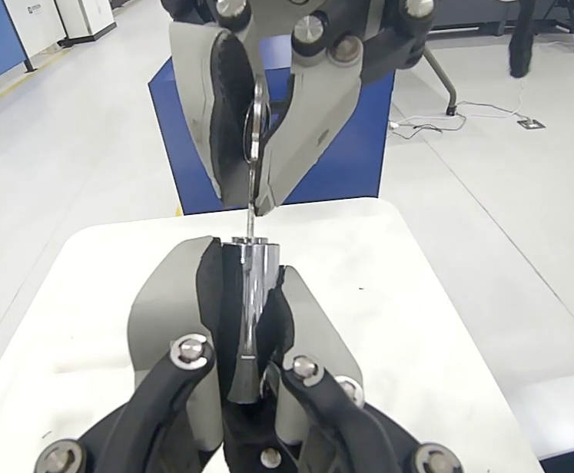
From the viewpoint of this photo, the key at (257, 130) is 11 cm away.
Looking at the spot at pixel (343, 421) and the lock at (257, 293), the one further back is the lock at (257, 293).
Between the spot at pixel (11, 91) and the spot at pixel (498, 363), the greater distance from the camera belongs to the spot at pixel (11, 91).
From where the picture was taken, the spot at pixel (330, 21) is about 11 cm away.
